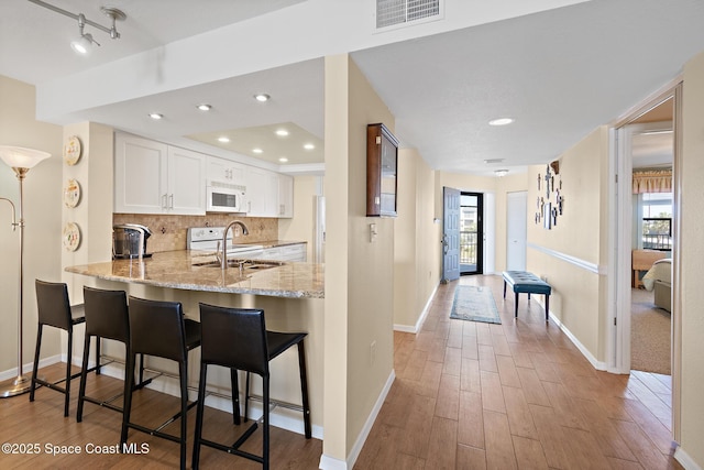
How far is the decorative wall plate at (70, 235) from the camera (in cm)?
280.1
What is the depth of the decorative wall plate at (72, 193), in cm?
280.1
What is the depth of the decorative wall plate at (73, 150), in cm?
280.3
